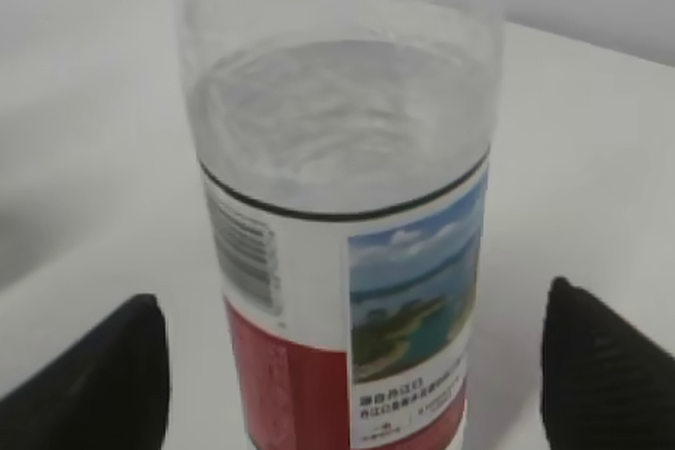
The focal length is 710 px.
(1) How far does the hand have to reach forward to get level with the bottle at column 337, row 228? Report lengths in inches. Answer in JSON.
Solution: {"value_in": 0.9}
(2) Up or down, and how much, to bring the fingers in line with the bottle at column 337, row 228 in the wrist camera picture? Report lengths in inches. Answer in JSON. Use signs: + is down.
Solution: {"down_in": -0.3}
